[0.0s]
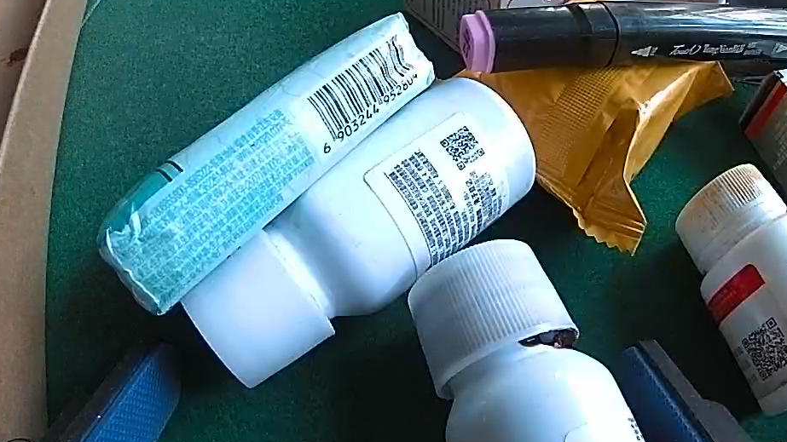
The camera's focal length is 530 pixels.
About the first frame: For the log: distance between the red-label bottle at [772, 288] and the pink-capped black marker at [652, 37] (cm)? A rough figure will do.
approximately 7 cm
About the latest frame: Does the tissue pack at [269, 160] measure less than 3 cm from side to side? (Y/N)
Y
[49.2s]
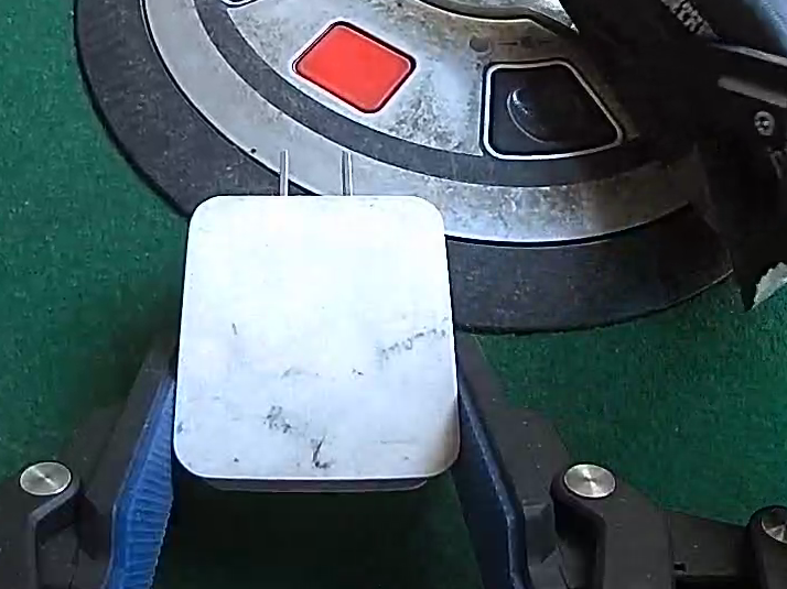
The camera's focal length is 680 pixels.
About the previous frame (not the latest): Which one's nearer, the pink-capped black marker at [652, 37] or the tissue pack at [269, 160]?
the tissue pack
